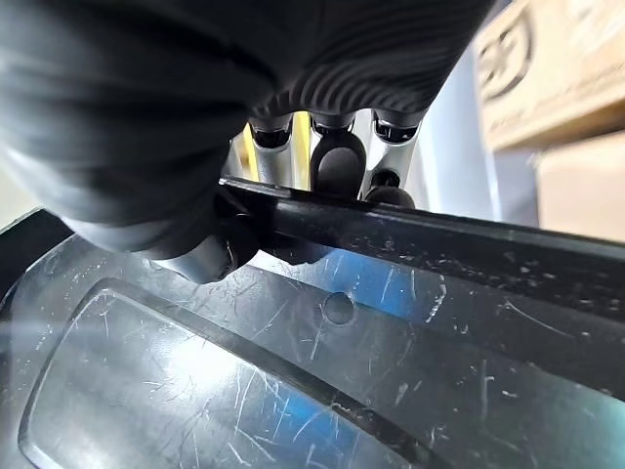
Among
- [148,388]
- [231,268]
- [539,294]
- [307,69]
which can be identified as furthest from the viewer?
[148,388]

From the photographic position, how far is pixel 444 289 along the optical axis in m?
0.12

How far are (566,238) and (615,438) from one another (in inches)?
2.87

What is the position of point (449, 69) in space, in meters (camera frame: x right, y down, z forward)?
(0.037, -0.044, 0.076)

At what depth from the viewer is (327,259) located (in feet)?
0.42

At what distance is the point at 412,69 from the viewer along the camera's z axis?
2.80 inches

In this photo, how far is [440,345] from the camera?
120mm

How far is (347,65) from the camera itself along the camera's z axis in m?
0.07

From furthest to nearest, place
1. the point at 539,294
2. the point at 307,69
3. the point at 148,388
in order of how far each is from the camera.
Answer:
the point at 148,388, the point at 539,294, the point at 307,69

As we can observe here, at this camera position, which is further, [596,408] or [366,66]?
[596,408]

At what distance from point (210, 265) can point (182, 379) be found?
7.0 cm

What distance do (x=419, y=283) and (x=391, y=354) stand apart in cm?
3.1

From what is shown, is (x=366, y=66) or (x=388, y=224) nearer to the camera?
(x=366, y=66)

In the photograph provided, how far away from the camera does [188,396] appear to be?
135mm

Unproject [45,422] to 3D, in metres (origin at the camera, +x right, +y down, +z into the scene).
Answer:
(-0.130, 0.090, 0.158)

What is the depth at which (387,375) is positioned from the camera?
12.3 centimetres

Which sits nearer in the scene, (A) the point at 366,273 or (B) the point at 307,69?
(B) the point at 307,69

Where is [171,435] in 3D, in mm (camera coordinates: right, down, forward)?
(-54, 80, 133)

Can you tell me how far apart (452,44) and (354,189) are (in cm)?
6.7

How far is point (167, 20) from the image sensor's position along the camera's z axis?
4.2 cm

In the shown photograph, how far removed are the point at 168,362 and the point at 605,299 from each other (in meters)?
0.15

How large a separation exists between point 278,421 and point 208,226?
83mm

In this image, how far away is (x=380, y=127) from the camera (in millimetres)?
119
